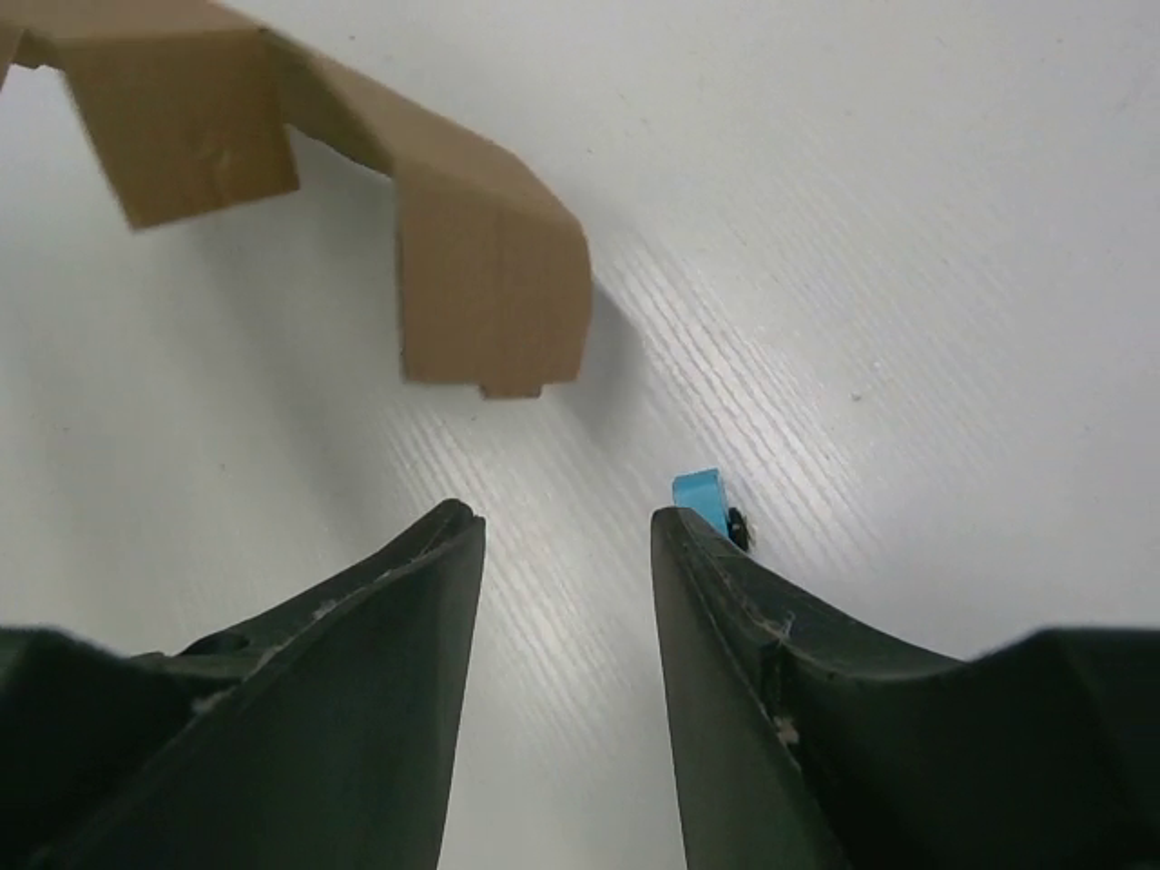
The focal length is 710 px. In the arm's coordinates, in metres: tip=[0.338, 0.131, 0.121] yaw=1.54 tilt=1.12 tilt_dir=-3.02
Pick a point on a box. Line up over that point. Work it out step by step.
Box: pixel (492, 274)
Going straight down, the gripper lands at: (659, 550)
Offset right in the picture ≈ -0.025 m
Offset up in the picture ≈ 0.065 m
Picture right, in the arm's axes = (cos(yaw), sin(yaw)) = (cos(1.54), sin(1.54)) = (0.031, 1.000)
Picture up, in the arm's axes = (-sin(yaw), cos(yaw)) = (-1.000, 0.031)
Move = offset right × picture right + offset up × picture up = -0.025 × (0.031, 1.000) + 0.065 × (-1.000, 0.031) = (-0.066, -0.023) m
Goal = tip + move = (0.338, 0.131) + (-0.066, -0.023) = (0.272, 0.108) m
Length of the move = √((-0.066)² + (-0.023)²) = 0.070 m
Lined up before moving (within 0.02 m)? 0.070 ≥ 0.02, so no
